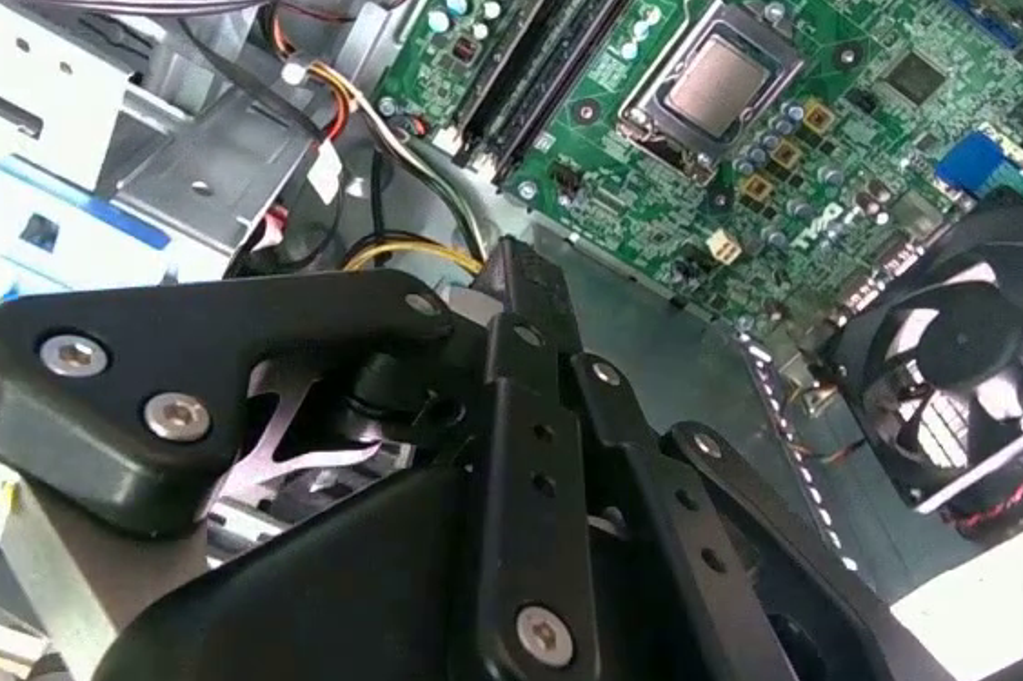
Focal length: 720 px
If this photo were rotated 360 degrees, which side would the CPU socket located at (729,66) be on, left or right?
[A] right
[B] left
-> [A] right
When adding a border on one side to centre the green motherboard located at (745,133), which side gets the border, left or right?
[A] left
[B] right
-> [B] right
